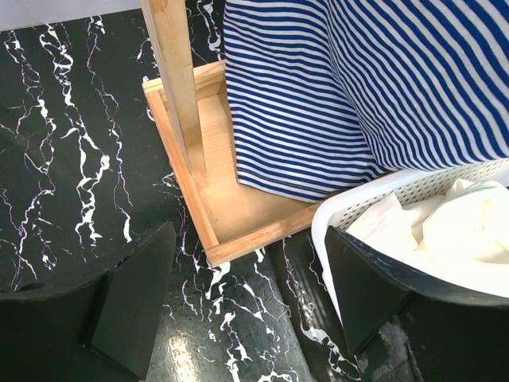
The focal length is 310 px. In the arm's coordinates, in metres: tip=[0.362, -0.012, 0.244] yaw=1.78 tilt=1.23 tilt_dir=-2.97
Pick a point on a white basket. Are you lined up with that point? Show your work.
White basket: pixel (412, 186)
Spot straight below the gripper: (233, 279)
Gap right in the picture ≈ 0.184 m
Gap up in the picture ≈ 0.090 m
Picture right, in the arm's axes = (cos(yaw), sin(yaw)) = (cos(1.78), sin(1.78)) = (-0.208, 0.978)
Picture up, in the arm's axes = (-sin(yaw), cos(yaw)) = (-0.978, -0.208)
Move = gap right · picture right + gap up · picture up = 0.184 · (-0.208, 0.978) + 0.090 · (-0.978, -0.208) = (-0.126, 0.161) m
Target = tip + move = (0.362, -0.012) + (-0.126, 0.161) = (0.236, 0.149) m
Distance to move = √((-0.126)² + 0.161²) = 0.204 m
Lined up (within 0.02 m)? 0.204 ≥ 0.02, so no
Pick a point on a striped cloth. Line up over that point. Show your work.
Striped cloth: pixel (313, 129)
Spot straight below the gripper: (233, 279)
Gap right in the picture ≈ 0.089 m
Gap up in the picture ≈ 0.172 m
Picture right, in the arm's axes = (cos(yaw), sin(yaw)) = (cos(1.78), sin(1.78)) = (-0.208, 0.978)
Picture up, in the arm's axes = (-sin(yaw), cos(yaw)) = (-0.978, -0.208)
Move = gap right · picture right + gap up · picture up = 0.089 · (-0.208, 0.978) + 0.172 · (-0.978, -0.208) = (-0.187, 0.051) m
Target = tip + move = (0.362, -0.012) + (-0.187, 0.051) = (0.175, 0.039) m
Distance to move = √((-0.187)² + 0.051²) = 0.194 m
Lined up to begin with (within 0.02 m)? 0.194 ≥ 0.02, so no
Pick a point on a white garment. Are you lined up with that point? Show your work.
White garment: pixel (451, 236)
Spot straight below the gripper: (233, 279)
Gap right in the picture ≈ 0.207 m
Gap up in the picture ≈ 0.034 m
Picture right, in the arm's axes = (cos(yaw), sin(yaw)) = (cos(1.78), sin(1.78)) = (-0.208, 0.978)
Picture up, in the arm's axes = (-sin(yaw), cos(yaw)) = (-0.978, -0.208)
Move = gap right · picture right + gap up · picture up = 0.207 · (-0.208, 0.978) + 0.034 · (-0.978, -0.208) = (-0.076, 0.195) m
Target = tip + move = (0.362, -0.012) + (-0.076, 0.195) = (0.286, 0.183) m
Distance to move = √((-0.076)² + 0.195²) = 0.209 m
Lined up (within 0.02 m)? 0.209 ≥ 0.02, so no
